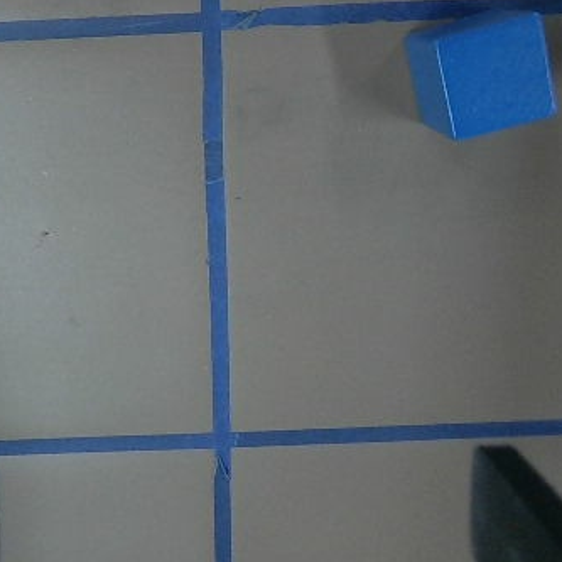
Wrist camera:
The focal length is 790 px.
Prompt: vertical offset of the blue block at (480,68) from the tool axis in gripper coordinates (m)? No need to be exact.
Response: up 0.09 m

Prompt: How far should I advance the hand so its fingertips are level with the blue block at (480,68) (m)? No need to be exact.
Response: 0.21 m

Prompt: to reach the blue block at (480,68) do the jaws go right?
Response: yes

